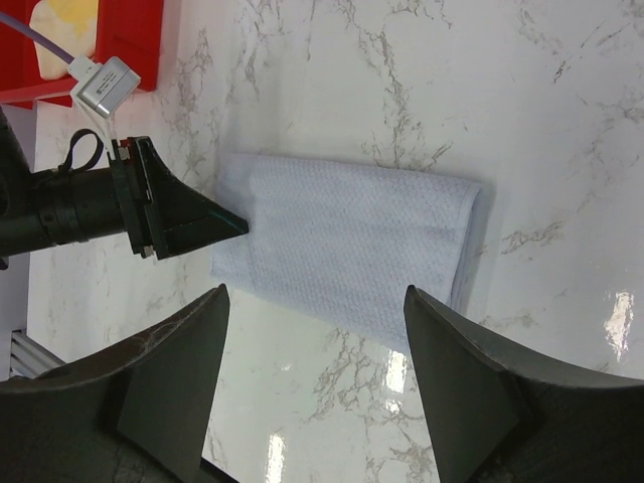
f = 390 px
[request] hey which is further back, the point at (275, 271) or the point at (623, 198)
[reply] point at (275, 271)
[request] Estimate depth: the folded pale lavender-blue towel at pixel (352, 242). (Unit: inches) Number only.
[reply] 13.1
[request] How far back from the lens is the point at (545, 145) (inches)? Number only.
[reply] 9.9
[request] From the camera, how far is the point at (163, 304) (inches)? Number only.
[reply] 19.0
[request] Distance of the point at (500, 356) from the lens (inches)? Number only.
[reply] 3.3
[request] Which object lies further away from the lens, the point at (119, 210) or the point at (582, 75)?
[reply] point at (119, 210)
